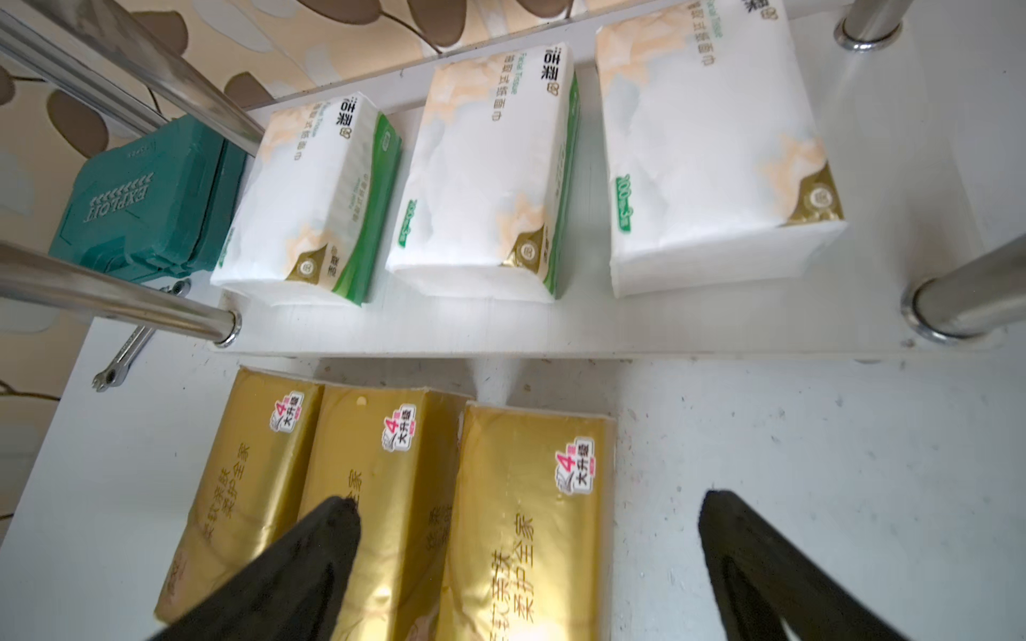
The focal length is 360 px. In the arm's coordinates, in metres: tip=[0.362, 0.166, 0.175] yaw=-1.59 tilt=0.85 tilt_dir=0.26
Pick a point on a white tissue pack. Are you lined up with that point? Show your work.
White tissue pack: at (724, 203)
Going straight down, the gripper lands at: (577, 488)
Error right in the picture ≈ 0.072 m
Error up in the picture ≈ 0.104 m
Picture right, in the arm's axes = (cos(yaw), sin(yaw)) = (cos(-1.59), sin(-1.59)) = (-0.019, -1.000)
Picture up, in the arm's axes = (-sin(yaw), cos(yaw)) = (1.000, -0.019)
Move = error right × picture right + error up × picture up = 0.072 × (-0.019, -1.000) + 0.104 × (1.000, -0.019) = (0.103, -0.074) m
Target = tip + move = (0.362, 0.166) + (0.103, -0.074) = (0.465, 0.092) m
Length of the move = √(0.103² + (-0.074)²) = 0.127 m
Lined up (within 0.02 m)? 0.127 ≥ 0.02, so no
